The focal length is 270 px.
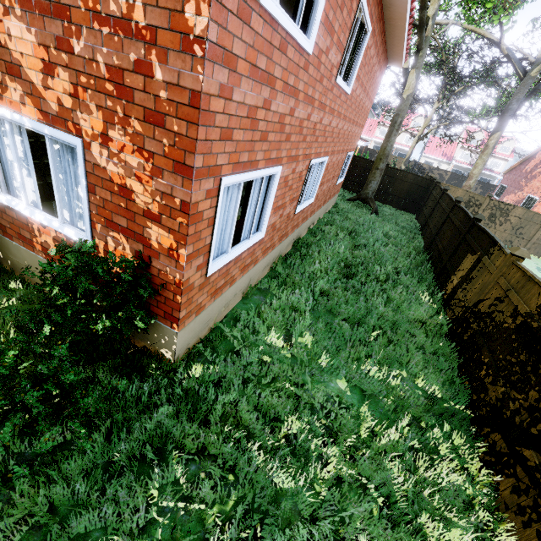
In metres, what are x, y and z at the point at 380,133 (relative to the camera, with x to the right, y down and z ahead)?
(21.55, -26.83, 52.84)

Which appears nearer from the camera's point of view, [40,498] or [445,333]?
[40,498]

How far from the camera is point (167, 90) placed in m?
2.44

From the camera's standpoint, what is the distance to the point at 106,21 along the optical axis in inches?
94.9

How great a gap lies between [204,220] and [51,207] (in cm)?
473

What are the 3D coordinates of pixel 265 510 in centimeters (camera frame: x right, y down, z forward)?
(-5, 264, 296)

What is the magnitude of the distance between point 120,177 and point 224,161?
1.19 m

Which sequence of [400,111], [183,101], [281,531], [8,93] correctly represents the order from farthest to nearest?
[400,111] → [8,93] → [281,531] → [183,101]

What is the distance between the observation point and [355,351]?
17.3 ft

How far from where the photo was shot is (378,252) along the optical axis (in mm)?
10461

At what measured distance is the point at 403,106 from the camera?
13.8 meters

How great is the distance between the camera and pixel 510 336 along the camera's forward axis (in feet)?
15.3

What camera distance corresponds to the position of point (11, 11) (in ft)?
9.03

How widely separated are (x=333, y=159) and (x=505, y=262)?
575 centimetres

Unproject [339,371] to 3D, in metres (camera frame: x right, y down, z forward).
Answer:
(1.25, 1.84, 4.91)

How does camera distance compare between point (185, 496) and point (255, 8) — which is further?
point (185, 496)

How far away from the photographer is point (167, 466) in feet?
10.1

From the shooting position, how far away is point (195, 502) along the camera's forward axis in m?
2.78

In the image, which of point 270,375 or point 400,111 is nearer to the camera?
point 270,375

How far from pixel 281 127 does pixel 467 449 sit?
5.72 meters

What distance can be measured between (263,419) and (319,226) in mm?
8644

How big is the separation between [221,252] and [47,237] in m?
2.60

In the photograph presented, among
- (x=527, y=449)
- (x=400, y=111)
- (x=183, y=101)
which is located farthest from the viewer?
(x=400, y=111)
